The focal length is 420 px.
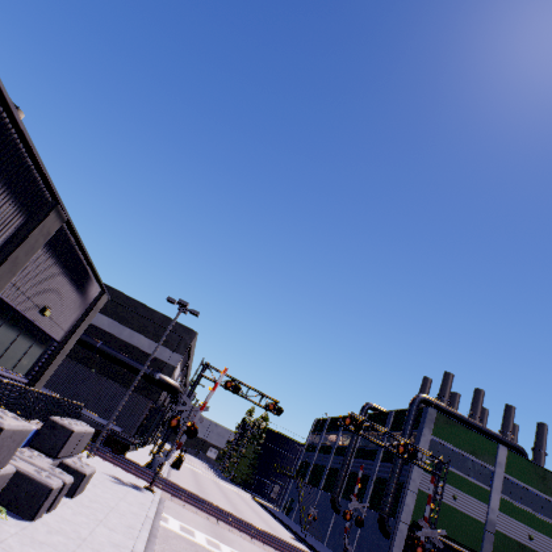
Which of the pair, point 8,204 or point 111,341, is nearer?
point 8,204

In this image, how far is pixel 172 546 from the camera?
17.9m

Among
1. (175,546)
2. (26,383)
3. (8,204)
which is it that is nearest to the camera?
(8,204)

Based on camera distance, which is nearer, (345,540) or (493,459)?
(345,540)

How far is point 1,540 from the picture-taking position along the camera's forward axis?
980 centimetres

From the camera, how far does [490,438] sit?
43.9m

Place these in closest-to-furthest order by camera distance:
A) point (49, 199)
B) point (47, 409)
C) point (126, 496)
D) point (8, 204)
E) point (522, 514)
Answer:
point (8, 204), point (49, 199), point (47, 409), point (126, 496), point (522, 514)

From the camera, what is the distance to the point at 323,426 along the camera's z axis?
7356 cm

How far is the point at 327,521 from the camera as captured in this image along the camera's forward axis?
178 ft

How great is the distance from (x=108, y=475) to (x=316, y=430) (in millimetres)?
57402

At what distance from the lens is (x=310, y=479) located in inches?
2662

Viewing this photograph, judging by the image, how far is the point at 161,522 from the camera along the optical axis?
2100 centimetres

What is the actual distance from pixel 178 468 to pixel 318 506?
19399 millimetres

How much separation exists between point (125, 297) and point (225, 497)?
2636 centimetres

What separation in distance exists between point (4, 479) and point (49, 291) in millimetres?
5315

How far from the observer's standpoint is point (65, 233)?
12981mm

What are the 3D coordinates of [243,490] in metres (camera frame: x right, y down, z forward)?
(-5.53, 39.79, 87.04)

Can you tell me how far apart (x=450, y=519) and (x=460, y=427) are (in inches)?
306

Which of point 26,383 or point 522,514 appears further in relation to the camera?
point 522,514

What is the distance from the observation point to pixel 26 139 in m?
8.71

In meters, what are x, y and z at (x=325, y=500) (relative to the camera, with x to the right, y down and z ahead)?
(6.70, 28.16, 58.23)

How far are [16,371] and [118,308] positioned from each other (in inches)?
983

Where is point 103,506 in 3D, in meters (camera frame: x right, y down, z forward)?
(-6.07, 8.05, 16.93)
